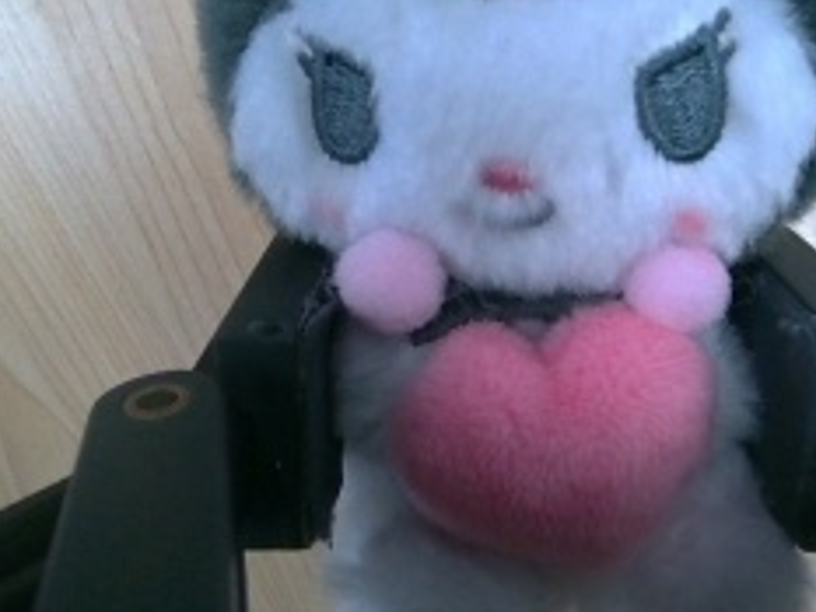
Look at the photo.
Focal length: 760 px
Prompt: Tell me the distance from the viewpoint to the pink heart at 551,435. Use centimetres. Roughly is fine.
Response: 7

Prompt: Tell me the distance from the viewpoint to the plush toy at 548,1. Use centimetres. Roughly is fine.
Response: 7

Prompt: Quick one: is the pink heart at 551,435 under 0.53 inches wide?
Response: no

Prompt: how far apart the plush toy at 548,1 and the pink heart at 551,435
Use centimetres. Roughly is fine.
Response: 4

